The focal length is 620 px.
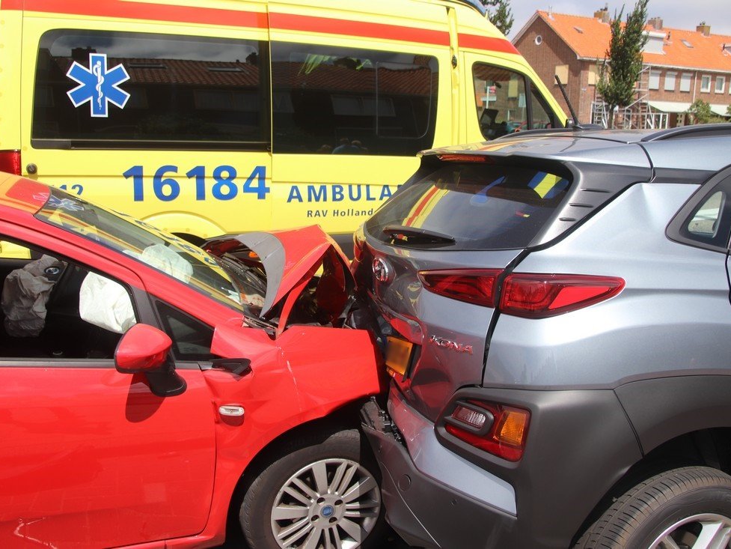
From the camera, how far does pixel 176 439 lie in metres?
2.11

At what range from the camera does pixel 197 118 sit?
4.80m

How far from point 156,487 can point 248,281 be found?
1146 mm

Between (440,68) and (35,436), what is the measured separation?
15.6 feet

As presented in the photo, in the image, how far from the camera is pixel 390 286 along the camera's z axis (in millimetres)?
2398

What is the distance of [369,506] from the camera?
98.1 inches

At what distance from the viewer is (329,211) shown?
534 cm

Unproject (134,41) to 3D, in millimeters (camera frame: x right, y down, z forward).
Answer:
(-1687, -1697, 4506)

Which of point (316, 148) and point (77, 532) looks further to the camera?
point (316, 148)

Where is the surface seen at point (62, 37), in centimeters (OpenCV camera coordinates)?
(-211, -165, 430)

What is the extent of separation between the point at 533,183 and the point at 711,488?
44.9 inches

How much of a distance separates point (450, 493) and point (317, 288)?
1.42 meters

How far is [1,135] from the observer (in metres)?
4.26

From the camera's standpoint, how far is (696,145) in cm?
217

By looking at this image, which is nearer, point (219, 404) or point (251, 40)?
point (219, 404)

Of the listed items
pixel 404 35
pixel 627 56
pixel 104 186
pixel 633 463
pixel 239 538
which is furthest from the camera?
pixel 627 56

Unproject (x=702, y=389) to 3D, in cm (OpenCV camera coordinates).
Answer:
(102, 35, 189)

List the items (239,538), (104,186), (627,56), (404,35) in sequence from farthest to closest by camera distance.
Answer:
(627,56)
(404,35)
(104,186)
(239,538)

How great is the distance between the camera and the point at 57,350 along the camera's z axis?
8.55 ft

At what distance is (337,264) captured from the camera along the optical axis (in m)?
2.88

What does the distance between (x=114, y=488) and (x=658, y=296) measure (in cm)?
185

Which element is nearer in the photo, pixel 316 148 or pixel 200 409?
pixel 200 409

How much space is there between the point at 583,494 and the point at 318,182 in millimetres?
3836
